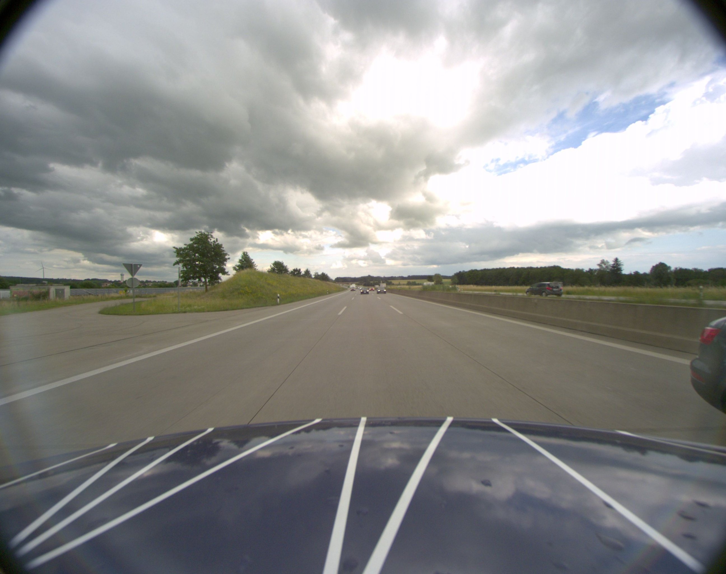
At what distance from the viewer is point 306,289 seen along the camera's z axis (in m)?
57.7

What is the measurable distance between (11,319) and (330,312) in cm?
2059

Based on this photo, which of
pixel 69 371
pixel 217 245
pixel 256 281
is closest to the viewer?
pixel 69 371

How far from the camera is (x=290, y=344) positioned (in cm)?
775

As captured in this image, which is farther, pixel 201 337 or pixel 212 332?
pixel 212 332

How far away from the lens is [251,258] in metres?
63.3

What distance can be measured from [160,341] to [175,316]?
988cm

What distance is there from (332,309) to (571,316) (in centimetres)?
1603

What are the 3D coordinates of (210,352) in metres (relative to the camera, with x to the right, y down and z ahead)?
(-4.23, 1.71, 7.01)

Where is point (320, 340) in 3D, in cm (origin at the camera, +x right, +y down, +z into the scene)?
(-139, 160, 804)

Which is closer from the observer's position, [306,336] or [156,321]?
[306,336]

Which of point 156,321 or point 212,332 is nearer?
point 212,332

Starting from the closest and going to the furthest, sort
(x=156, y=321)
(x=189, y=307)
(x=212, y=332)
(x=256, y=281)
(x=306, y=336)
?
(x=306, y=336) → (x=212, y=332) → (x=156, y=321) → (x=189, y=307) → (x=256, y=281)

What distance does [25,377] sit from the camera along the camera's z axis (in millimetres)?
5331

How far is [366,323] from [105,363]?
26.7 ft

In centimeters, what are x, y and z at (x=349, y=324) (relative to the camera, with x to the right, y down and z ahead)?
(-63, 152, 1121)

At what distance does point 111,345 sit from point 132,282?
47.4 feet

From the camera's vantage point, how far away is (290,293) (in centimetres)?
4212

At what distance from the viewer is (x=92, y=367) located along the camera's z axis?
5.91m

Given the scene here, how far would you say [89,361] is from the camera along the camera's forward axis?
21.3ft

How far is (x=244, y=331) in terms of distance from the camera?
1029cm

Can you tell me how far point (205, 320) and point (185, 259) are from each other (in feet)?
96.0

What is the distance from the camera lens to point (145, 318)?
52.9 feet
